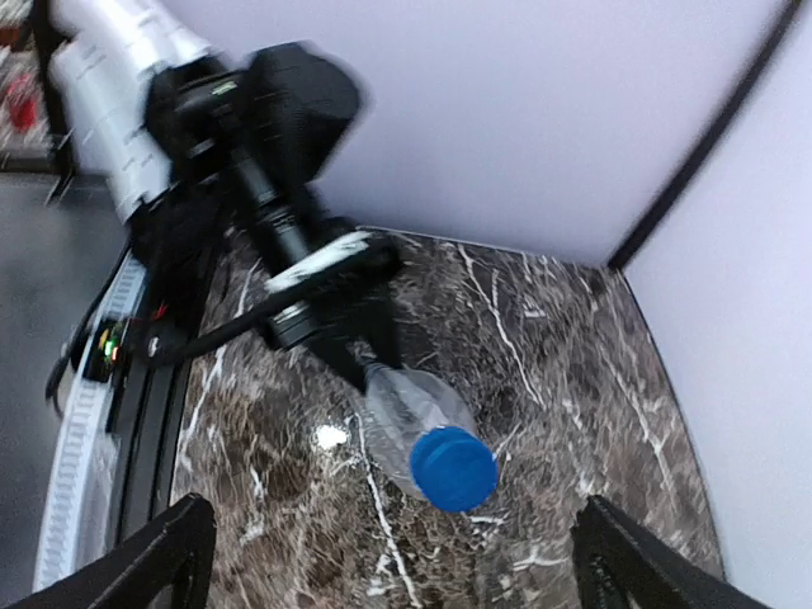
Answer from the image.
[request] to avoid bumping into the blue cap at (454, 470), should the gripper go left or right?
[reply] left
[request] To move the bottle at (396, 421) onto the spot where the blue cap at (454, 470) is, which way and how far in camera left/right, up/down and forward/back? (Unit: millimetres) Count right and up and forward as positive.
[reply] 22, -4, -57
